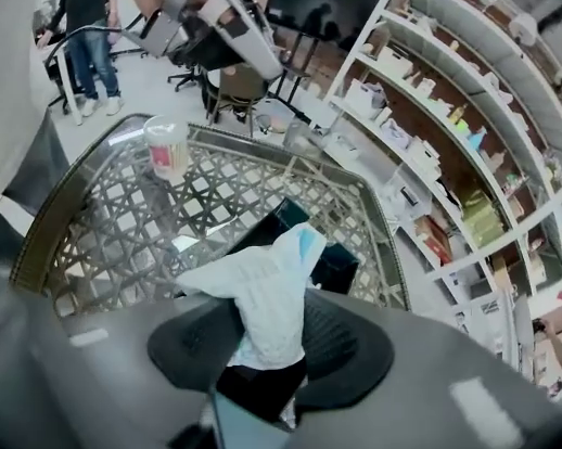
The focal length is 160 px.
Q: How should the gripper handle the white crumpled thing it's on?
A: Pinch it gently and lift slowly, since it looks soft and thin and could tear or slip.
Q: How much is the distance from the surface at (233, 223) to the surface at (132, 192)?
A: approx 16.2cm
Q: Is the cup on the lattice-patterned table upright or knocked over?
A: It's standing upright.
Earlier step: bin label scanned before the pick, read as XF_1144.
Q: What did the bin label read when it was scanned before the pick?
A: The bin label read XF_1144.
Q: how far between the surface at (321, 166) and the box located at (339, 266)
A: Around 24.6cm, point to point.
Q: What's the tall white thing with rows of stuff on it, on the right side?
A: It's a white shelving unit stocked with assorted items.
